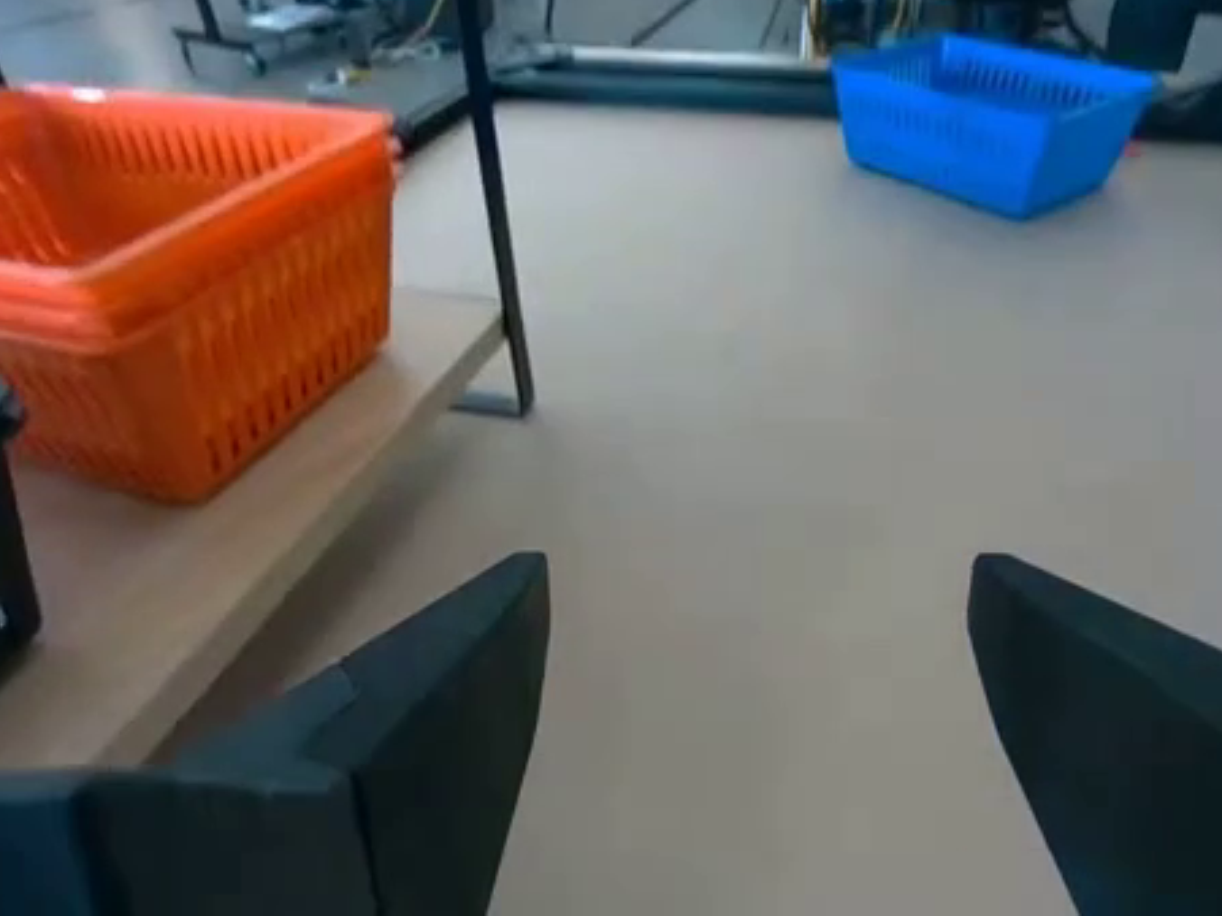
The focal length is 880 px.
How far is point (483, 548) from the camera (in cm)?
28.5
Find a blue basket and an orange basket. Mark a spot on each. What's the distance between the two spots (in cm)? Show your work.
Blue basket: at (990, 120), depth ≈ 46.1 cm
Orange basket: at (88, 215), depth ≈ 30.9 cm
Difference across the image ≈ 38.4 cm
Depth difference = 46.1 − 30.9 = 15.2 cm
Total distance = √(difference across the image² + depth difference²) = √(38.4² + 15.2²) = 41.3 cm
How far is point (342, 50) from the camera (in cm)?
375.4
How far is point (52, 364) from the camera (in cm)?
19.5
